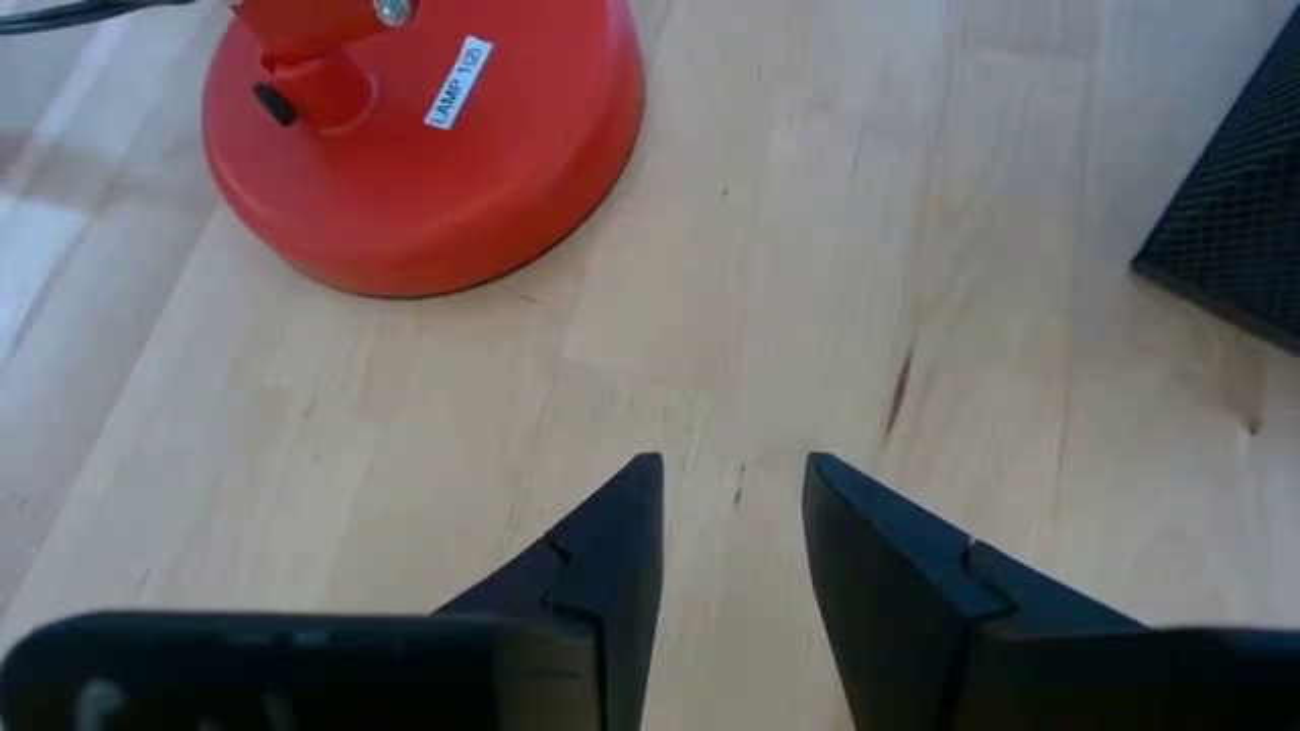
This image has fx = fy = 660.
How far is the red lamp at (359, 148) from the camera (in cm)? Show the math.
Real size ≈ 13.5 cm
Edge pixels: (206, 148), (630, 148)
Size in pixels = 630 - 206 = 424 px
Depth = focal length × real size / size in pixels = 660 × 13.5 / 424 = 21.0 cm
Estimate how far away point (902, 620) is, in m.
0.070
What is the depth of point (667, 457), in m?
0.183
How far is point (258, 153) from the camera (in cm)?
20.2
